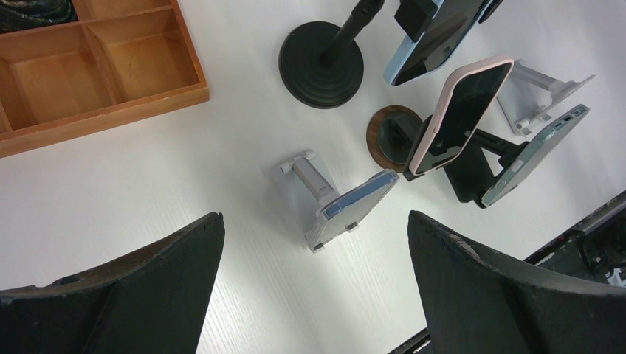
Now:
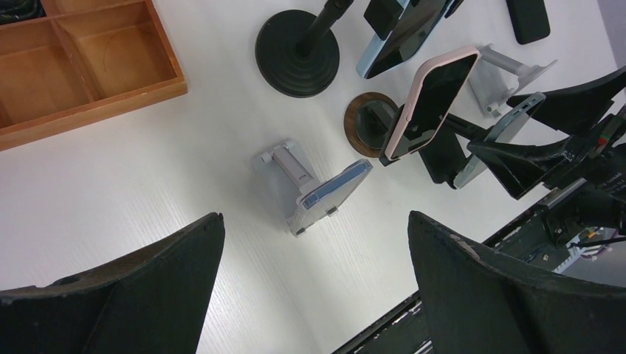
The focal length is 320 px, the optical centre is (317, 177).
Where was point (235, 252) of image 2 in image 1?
[249, 265]
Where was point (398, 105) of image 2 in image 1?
[423, 119]
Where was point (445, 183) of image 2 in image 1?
[472, 202]
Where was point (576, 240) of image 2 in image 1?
[618, 270]
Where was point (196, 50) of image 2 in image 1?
[220, 59]
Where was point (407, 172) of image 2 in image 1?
[431, 190]
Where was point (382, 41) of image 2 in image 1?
[414, 43]
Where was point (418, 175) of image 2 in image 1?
[444, 193]
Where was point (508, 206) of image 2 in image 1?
[542, 229]
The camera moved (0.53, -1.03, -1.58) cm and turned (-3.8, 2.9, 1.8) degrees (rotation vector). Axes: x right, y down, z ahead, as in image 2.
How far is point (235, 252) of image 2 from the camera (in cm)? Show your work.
Match in image 1: (249, 265)
Lens distortion: small
Corrected for the turn = (249, 265) rotated by (3.8, -2.9, -1.8) degrees = (236, 246)
Shift in y = 246 - 252 = -6 px, too small to triangulate
Depth ~ 39.2 cm
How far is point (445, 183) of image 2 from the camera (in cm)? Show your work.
Match in image 1: (472, 202)
Lens distortion: small
Corrected for the turn = (472, 202) rotated by (3.8, -2.9, -1.8) degrees = (452, 176)
Shift in x = 452 - 445 = 7 px, too small to triangulate
Depth ~ 50.1 cm
